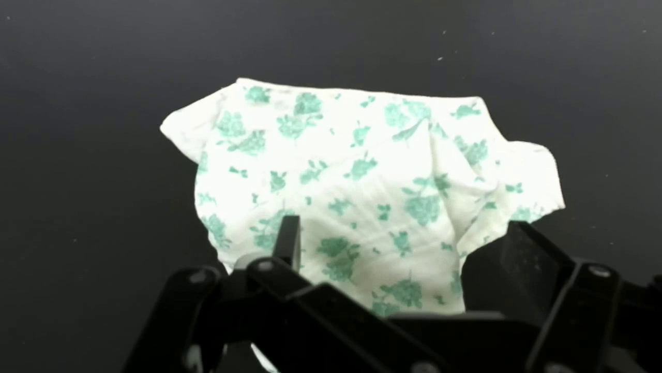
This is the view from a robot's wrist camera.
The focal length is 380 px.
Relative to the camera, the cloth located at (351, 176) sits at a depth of 16.3 cm.
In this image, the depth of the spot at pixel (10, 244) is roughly 24.5 cm.
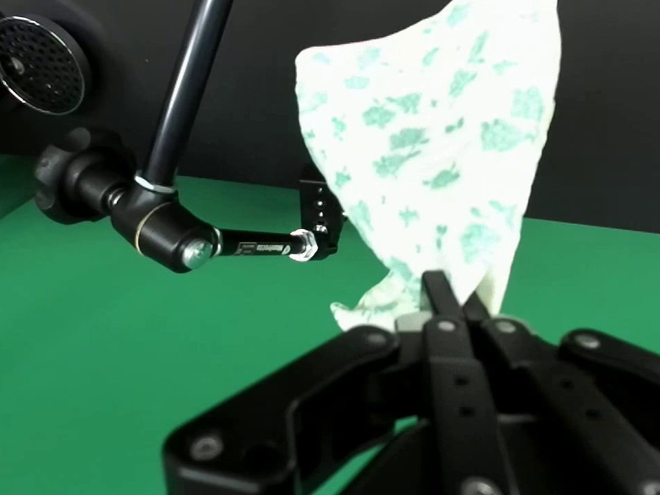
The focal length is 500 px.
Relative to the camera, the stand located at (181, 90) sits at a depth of 30.8 cm.
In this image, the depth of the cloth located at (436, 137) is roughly 17.4 cm.
